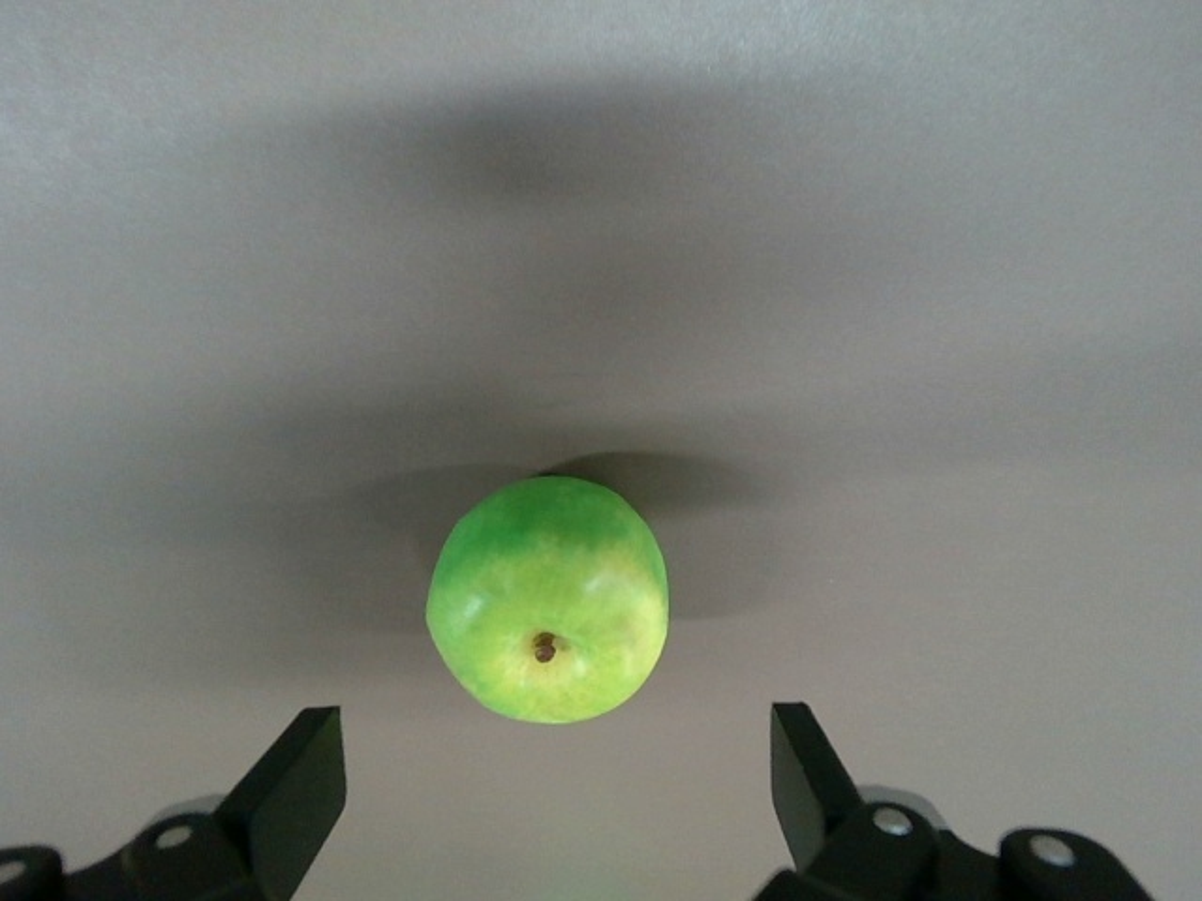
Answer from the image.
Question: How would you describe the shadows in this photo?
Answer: Soft and overlapping

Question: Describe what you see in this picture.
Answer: A green apple sits on a plain gray surface, with the two black jaws of a gripper visible at the bottom of the view.

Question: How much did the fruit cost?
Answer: I can't tell its price from the photo.

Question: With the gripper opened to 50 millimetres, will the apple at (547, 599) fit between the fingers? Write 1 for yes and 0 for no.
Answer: 0

